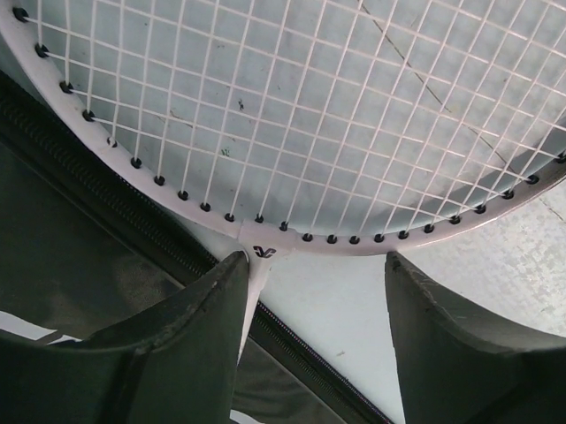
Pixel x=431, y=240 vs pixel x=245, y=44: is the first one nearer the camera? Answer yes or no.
No
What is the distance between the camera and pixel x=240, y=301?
Approximately 13.0 cm
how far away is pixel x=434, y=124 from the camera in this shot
Approximately 12.4 cm
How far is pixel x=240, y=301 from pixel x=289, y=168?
Approximately 5.0 cm
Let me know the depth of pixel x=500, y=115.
Approximately 12.0 cm
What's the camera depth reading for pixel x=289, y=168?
Approximately 13.9 cm
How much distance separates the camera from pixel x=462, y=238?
Approximately 15.1 cm
